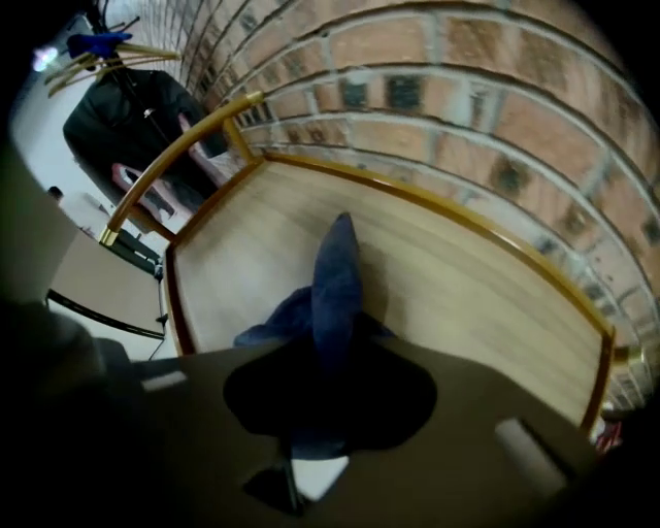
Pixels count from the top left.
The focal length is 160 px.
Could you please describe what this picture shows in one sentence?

A wide-angle view shows a dark blue cloth-like item on a light wooden surface with a raised frame, next to a curved-looking brick wall, with hangers and dark clothing in the background.

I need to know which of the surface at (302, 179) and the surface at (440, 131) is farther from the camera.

surface at (302, 179)

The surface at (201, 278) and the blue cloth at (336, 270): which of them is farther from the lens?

surface at (201, 278)

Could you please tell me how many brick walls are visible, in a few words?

One brick wall

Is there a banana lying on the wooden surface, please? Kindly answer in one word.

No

